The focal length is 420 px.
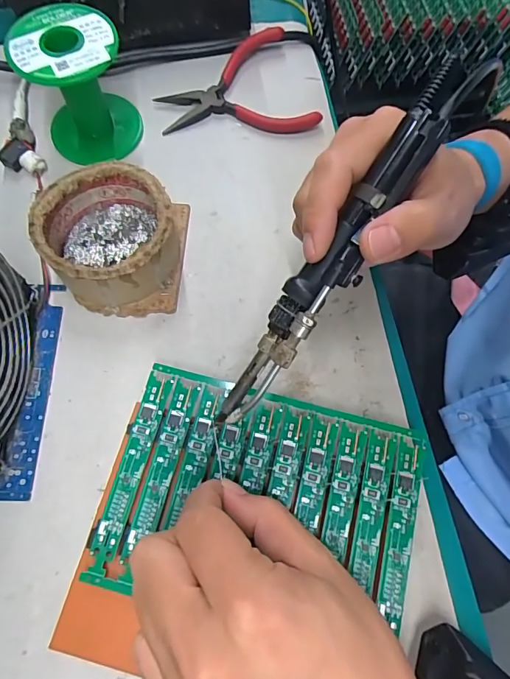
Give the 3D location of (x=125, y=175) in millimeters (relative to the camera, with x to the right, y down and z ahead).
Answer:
(-84, -106, 272)

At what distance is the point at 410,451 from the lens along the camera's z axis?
0.241 m

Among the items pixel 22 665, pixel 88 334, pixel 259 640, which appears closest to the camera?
pixel 259 640

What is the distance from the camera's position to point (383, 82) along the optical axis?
68.7cm

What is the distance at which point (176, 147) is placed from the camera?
0.332 meters

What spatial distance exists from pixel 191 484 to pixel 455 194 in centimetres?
21.1

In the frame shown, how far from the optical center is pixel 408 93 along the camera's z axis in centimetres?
69.8

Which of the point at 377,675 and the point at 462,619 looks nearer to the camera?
the point at 377,675

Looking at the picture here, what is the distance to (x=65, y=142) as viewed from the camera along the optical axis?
31.8 centimetres

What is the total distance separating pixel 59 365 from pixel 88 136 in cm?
17.8

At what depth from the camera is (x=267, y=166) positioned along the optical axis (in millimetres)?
329

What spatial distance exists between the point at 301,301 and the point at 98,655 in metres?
0.210

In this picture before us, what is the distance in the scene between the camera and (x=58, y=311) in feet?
0.922

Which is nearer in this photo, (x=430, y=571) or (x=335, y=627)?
(x=335, y=627)

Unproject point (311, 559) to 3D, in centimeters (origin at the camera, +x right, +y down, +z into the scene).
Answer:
(2.4, 9.4, 18.0)

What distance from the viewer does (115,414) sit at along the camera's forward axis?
0.260 metres

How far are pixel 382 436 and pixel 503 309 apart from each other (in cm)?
22.6

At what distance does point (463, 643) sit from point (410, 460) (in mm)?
85

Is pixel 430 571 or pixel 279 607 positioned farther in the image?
pixel 430 571

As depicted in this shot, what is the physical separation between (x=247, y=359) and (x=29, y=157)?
223 mm

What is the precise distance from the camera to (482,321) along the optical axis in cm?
40.7

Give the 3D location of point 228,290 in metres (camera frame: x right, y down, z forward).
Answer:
(-0.019, -0.034, 0.291)

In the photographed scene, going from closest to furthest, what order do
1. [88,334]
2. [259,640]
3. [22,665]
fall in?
1. [259,640]
2. [22,665]
3. [88,334]
